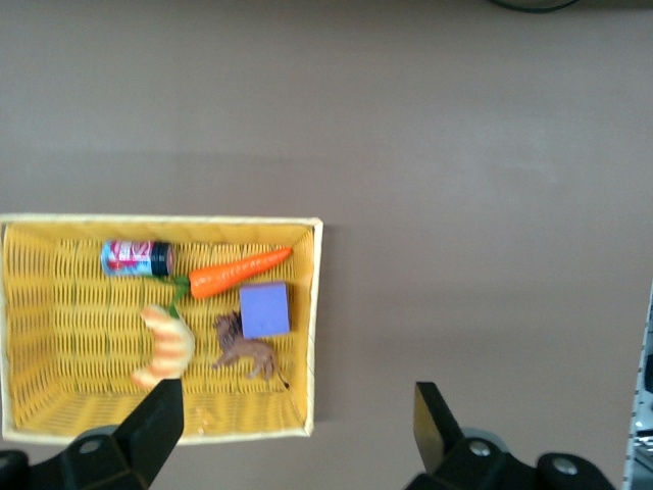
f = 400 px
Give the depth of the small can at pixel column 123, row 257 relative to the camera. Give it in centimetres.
49.2
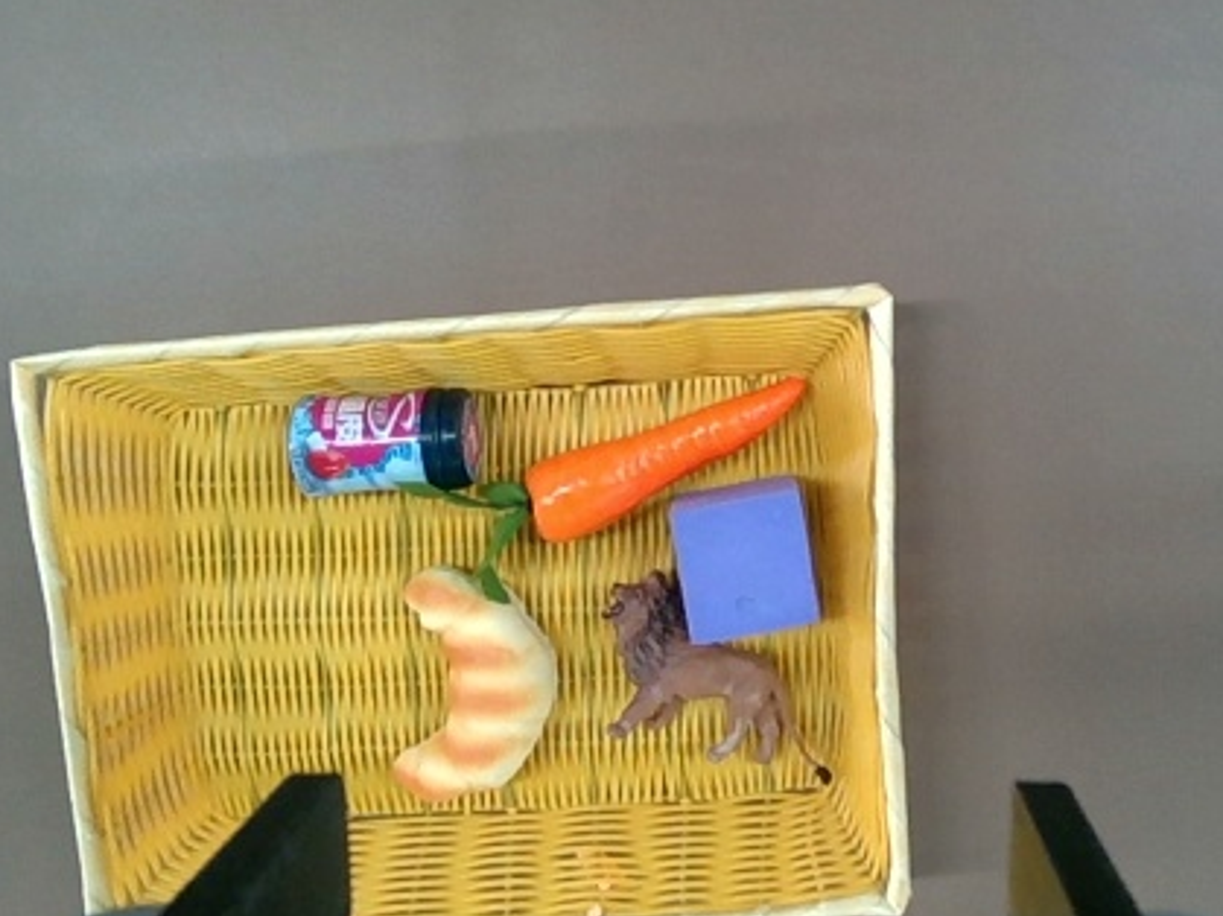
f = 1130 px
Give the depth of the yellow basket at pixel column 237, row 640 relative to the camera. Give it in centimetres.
56.9
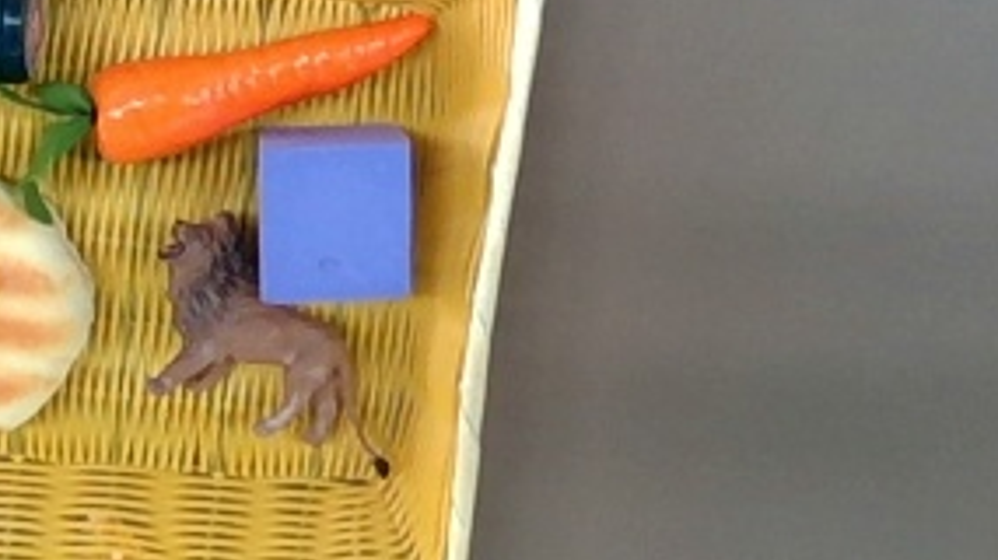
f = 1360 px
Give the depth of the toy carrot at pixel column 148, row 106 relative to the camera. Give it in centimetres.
54.3
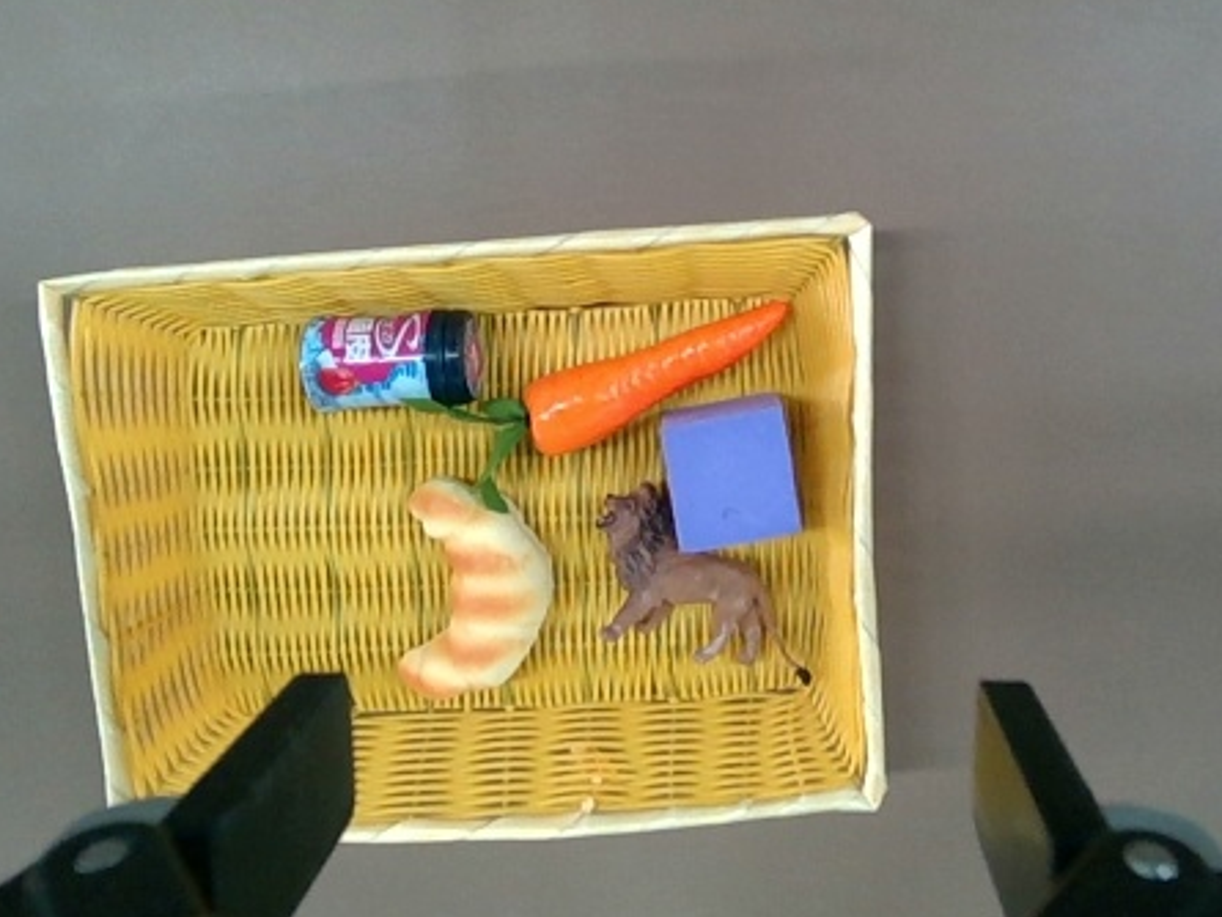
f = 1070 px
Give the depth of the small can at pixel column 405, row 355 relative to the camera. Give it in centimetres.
51.0
